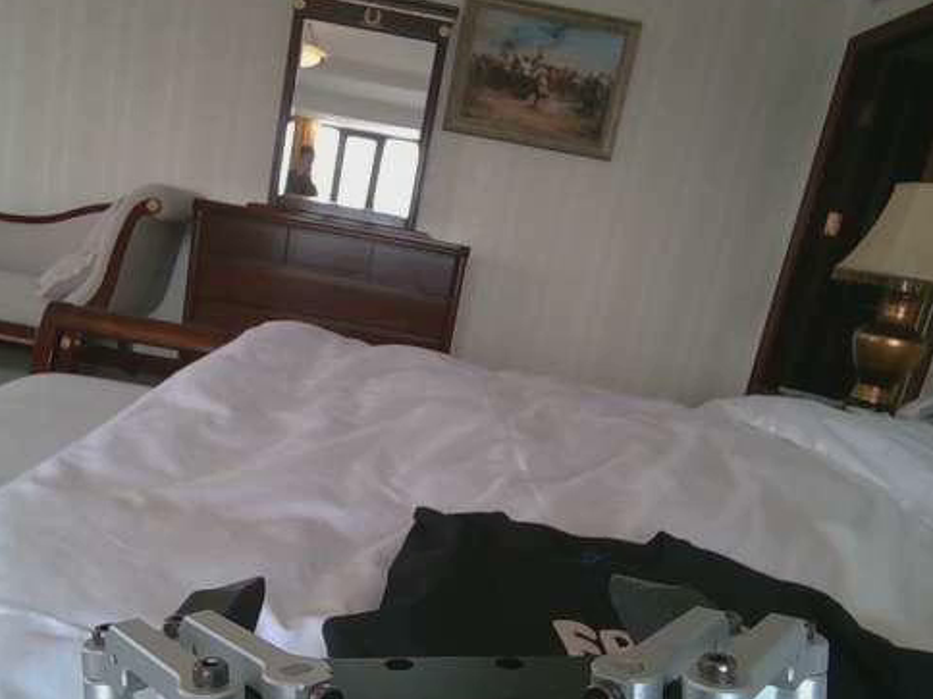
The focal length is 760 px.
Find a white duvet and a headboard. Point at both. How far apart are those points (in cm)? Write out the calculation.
White duvet: at (282, 461), depth ≈ 79.1 cm
Headboard: at (376, 284), depth ≈ 318.8 cm
Offset across the image ≈ 61.1 cm
Depth offset = 318.8 - 79.1 = 239.7 cm
Total distance = √(offset across the image² + depth offset²) = √(61.1² + 239.7²) = 247.4 cm
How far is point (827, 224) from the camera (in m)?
3.430
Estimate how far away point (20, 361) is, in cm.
340.1
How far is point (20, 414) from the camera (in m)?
1.334
